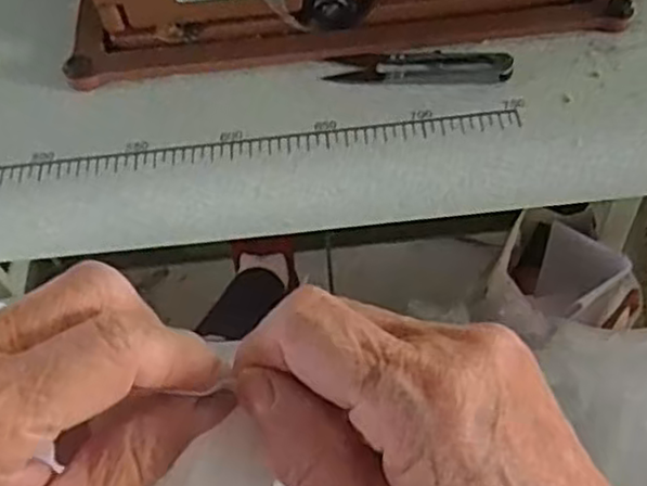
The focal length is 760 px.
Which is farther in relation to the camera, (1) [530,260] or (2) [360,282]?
(2) [360,282]

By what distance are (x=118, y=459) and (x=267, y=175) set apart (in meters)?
0.222

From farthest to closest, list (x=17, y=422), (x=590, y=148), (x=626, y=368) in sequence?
(x=626, y=368)
(x=590, y=148)
(x=17, y=422)

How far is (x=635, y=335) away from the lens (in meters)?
0.786

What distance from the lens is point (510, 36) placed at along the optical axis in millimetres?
436

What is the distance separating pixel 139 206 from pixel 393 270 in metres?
0.777

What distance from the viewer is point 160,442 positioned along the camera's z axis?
203 mm

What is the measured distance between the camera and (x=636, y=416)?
2.386 feet

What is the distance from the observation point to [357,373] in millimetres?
177

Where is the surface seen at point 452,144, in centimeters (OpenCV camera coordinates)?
(6.7, -5.1, 39.5)

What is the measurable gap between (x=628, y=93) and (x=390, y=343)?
0.942 feet

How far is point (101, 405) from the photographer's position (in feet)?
0.598

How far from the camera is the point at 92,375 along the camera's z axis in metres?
0.180

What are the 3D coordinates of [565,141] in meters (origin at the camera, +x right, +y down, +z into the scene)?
(0.126, -0.053, 0.395)

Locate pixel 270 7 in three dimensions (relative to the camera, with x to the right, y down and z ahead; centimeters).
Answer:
(-3.0, -13.4, 43.6)

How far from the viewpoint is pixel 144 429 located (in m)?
0.201

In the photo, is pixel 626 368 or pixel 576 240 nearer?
pixel 626 368

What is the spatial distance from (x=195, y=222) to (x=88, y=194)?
5.8 cm

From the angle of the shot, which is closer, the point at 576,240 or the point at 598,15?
the point at 598,15

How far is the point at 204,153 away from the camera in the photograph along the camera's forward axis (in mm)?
406

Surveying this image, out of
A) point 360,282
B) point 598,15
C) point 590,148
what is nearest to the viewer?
point 590,148

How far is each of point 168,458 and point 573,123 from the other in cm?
28.6

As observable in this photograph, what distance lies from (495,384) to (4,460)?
11.3cm
